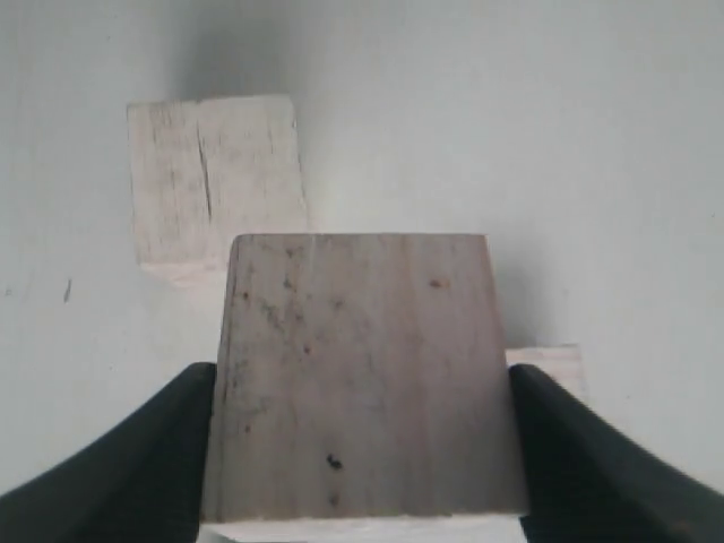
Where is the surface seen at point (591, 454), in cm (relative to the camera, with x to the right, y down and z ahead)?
(3.4, 3.0, 8.3)

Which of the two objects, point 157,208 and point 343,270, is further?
point 157,208

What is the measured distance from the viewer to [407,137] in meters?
0.353

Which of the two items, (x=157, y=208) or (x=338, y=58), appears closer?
(x=157, y=208)

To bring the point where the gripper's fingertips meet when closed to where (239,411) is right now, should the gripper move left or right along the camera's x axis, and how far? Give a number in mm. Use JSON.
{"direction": "left", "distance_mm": 24}

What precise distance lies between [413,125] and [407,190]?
4.4cm

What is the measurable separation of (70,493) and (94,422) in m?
0.257

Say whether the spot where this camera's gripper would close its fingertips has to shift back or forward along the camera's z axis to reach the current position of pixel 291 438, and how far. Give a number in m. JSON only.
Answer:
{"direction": "back", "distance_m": 0.020}

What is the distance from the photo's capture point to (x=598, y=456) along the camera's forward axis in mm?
83

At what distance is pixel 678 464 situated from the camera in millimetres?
322

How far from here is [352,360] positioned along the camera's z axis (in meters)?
0.107

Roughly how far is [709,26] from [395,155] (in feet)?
0.798

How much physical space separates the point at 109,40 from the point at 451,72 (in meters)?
0.217

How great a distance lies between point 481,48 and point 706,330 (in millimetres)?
226

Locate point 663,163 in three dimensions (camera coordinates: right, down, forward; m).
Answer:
(0.196, -0.056, 0.364)

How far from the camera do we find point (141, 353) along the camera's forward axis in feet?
1.023

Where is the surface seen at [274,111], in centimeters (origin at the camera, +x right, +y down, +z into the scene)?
(-4.1, -6.6, 26.6)

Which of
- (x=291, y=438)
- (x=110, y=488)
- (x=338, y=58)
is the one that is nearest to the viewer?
(x=110, y=488)

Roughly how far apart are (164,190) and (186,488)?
0.597ft

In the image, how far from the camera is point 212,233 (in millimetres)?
251

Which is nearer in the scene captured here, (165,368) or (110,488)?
(110,488)

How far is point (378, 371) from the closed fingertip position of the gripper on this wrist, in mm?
17

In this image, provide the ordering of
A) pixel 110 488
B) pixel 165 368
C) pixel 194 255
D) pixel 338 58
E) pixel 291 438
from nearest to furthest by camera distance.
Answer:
pixel 110 488
pixel 291 438
pixel 194 255
pixel 165 368
pixel 338 58

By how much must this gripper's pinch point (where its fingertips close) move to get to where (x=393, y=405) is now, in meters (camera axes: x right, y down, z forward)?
(0.004, -0.005, -0.019)

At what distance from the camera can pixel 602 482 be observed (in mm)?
80

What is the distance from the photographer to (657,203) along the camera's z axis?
0.358m

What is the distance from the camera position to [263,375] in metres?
0.105
